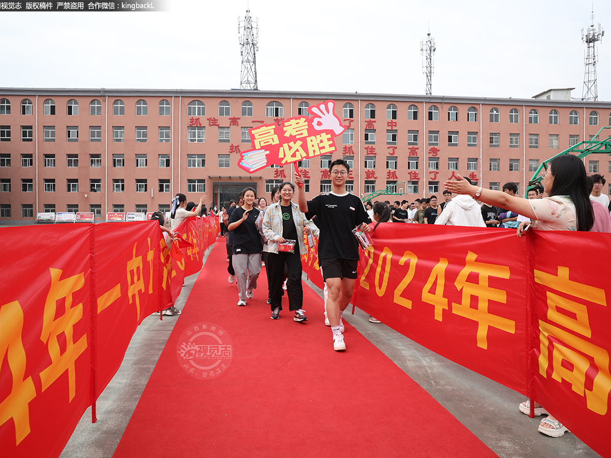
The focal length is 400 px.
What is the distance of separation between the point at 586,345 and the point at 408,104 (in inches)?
1546

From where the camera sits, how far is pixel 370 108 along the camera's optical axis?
124 feet

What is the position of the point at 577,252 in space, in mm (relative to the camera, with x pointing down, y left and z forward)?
(137, -1565, 2313)

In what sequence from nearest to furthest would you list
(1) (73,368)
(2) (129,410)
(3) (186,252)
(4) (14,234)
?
(4) (14,234) → (1) (73,368) → (2) (129,410) → (3) (186,252)

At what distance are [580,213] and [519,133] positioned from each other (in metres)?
42.3

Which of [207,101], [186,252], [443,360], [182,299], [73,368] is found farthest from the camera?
[207,101]

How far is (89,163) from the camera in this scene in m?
35.8

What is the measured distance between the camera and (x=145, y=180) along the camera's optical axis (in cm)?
3566

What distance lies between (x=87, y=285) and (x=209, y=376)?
138 centimetres

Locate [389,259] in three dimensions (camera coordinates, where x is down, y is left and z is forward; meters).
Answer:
(0.37, -1.01, 4.80)

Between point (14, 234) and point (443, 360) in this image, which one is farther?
point (443, 360)

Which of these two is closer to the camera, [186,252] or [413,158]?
[186,252]

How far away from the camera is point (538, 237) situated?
104 inches

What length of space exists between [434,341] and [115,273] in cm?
291

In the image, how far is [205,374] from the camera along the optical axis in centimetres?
353

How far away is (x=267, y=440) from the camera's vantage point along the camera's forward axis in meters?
2.48

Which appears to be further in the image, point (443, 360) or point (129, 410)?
point (443, 360)

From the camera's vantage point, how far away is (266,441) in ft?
8.10

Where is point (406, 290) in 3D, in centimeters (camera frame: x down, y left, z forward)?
(66, -109, 428)

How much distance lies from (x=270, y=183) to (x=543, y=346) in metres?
34.4

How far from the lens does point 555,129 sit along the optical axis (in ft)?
129

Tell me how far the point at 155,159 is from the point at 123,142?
3.40 metres

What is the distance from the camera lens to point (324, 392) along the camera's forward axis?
3.19 metres
